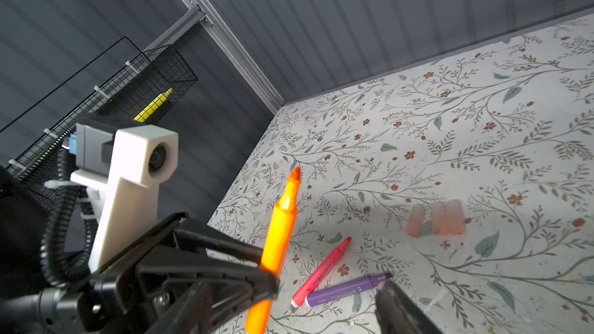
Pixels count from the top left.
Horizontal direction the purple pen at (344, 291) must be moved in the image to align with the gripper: left.
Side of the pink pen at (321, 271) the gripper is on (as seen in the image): left
